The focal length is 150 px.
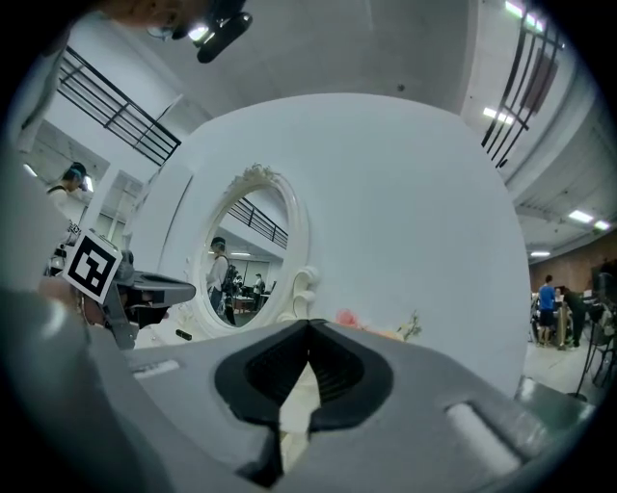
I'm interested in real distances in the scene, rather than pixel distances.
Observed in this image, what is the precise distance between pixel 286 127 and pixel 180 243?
0.920 m

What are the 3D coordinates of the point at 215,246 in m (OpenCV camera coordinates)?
(-0.442, -0.005, 0.609)

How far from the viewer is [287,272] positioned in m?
0.391

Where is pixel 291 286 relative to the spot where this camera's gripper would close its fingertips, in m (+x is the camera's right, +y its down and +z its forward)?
(-0.043, 0.052, 0.270)

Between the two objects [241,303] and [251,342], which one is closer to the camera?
[251,342]

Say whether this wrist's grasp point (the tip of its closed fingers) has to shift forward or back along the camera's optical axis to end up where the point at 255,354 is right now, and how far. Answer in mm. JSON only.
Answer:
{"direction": "back", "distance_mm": 49}

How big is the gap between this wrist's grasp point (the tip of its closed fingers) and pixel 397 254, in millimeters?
348

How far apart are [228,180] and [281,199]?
1.345 feet

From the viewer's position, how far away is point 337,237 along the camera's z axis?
16.51 inches

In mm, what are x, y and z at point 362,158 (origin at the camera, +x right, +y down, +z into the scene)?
(197, -333, 479)

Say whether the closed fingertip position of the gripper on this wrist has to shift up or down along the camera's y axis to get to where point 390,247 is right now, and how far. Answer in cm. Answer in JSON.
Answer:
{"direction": "up", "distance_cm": 5.1}

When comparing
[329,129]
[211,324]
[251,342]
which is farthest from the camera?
[329,129]

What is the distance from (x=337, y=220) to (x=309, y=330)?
1.228ft

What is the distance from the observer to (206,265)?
0.584 metres

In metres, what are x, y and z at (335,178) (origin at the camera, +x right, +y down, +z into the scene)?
(0.091, -0.242, 0.482)

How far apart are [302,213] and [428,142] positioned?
2.005 ft

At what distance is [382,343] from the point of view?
0.225 ft

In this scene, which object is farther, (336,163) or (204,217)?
(204,217)

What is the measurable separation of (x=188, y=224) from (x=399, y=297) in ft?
3.512

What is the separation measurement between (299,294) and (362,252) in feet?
0.670

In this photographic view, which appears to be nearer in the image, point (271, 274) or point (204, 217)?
point (271, 274)

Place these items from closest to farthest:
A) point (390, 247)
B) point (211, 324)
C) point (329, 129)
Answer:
point (390, 247), point (211, 324), point (329, 129)

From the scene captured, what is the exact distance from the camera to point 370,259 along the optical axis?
374 mm

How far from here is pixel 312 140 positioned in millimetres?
581

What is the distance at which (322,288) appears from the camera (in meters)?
0.388

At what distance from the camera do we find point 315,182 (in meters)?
0.500

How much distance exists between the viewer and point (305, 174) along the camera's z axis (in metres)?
0.526
